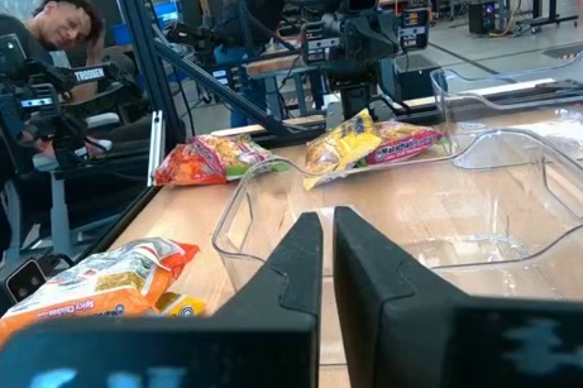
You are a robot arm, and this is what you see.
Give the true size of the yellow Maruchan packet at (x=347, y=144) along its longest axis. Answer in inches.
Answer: It's about 4.3 inches long.
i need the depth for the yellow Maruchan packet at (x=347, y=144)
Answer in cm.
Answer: 55.7 centimetres, roughly.
